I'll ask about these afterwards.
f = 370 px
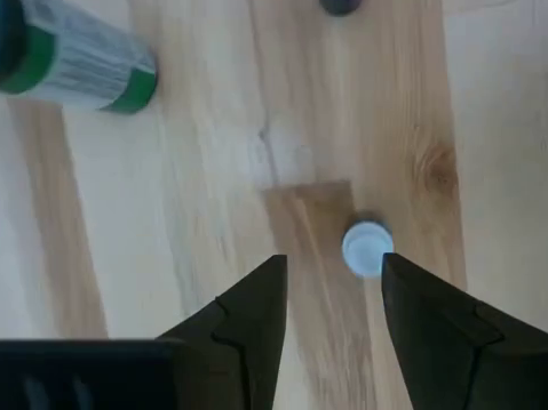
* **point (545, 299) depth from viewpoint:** 6 inches
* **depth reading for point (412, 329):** 3 inches
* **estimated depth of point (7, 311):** 8 inches
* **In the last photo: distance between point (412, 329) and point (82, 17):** 6 inches
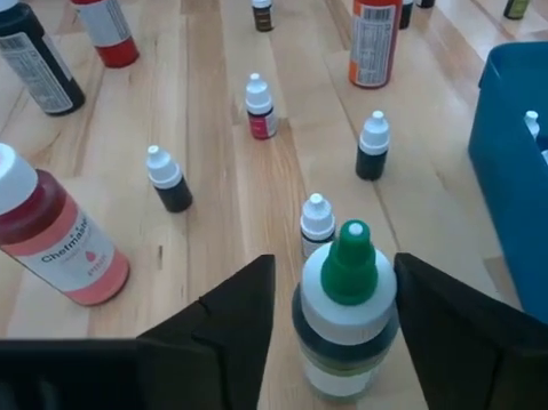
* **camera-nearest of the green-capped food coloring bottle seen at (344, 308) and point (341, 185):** the green-capped food coloring bottle seen at (344, 308)
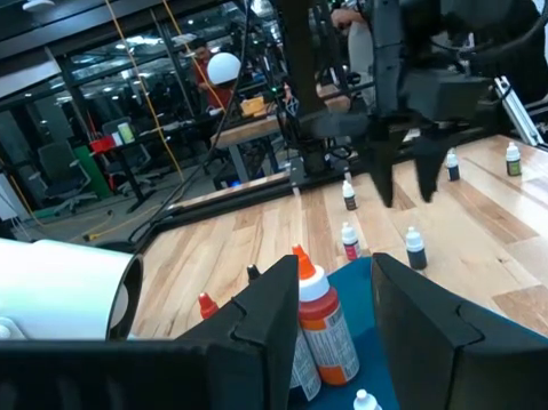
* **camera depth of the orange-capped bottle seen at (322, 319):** 11 inches
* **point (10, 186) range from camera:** 153 inches
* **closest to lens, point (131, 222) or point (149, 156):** point (131, 222)
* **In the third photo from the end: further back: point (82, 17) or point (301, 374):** point (301, 374)
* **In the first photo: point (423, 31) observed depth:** 6 inches
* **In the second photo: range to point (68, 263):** 7 inches
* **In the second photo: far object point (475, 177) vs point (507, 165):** point (475, 177)
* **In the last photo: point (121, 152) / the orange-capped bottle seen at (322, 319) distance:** 151 inches
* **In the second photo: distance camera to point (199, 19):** 16 inches
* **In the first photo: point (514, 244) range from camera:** 6 inches
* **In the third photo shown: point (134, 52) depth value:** 158 inches
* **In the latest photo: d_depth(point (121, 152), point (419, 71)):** 135 inches
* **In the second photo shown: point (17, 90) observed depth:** 14 inches
